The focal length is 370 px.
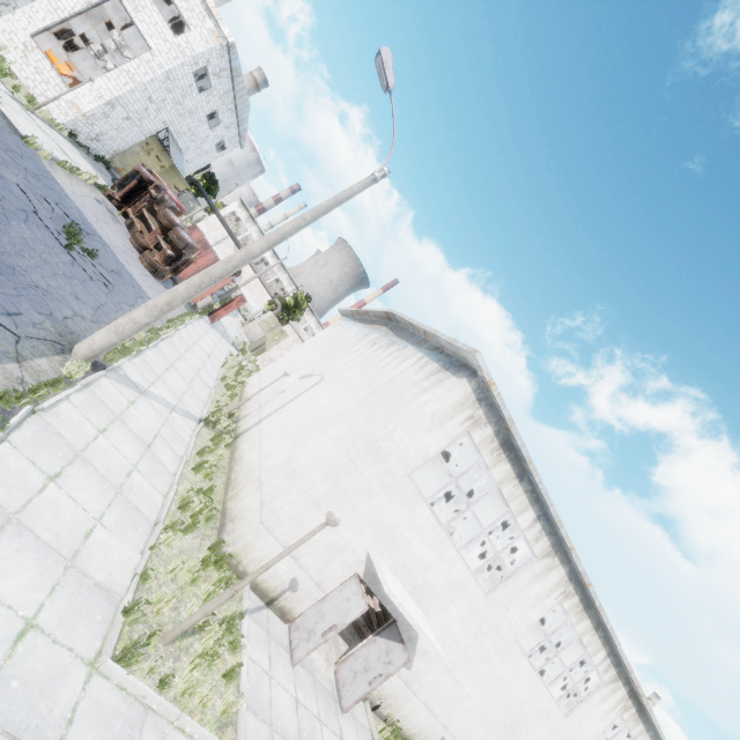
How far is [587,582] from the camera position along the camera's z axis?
12453mm

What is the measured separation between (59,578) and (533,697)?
16.3 meters

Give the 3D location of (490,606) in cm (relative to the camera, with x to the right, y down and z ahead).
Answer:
(391, 765, 1197)

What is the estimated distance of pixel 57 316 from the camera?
904cm

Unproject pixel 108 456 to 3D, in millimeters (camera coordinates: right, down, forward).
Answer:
(-5353, 1761, 7562)

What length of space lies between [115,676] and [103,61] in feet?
249

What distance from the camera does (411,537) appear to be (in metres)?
10.5

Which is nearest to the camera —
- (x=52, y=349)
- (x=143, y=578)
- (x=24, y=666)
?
(x=24, y=666)

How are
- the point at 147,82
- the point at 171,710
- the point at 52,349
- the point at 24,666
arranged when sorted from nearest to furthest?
the point at 24,666, the point at 171,710, the point at 52,349, the point at 147,82

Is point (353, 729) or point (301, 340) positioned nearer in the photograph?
point (353, 729)

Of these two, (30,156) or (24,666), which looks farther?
(30,156)

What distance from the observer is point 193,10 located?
21.4 meters

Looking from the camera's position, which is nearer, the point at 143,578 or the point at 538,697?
the point at 143,578

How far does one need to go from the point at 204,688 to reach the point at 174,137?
3583 cm

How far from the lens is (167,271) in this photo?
65.3 ft

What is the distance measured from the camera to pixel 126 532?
6.73m

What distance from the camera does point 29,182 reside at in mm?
12578

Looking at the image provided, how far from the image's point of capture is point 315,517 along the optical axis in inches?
372

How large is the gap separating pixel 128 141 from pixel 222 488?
27865mm

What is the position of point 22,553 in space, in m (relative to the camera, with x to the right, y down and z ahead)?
(-4.53, 2.39, 4.82)

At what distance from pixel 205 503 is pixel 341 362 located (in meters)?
8.50

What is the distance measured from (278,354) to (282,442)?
22.6m

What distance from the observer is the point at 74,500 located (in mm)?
6113
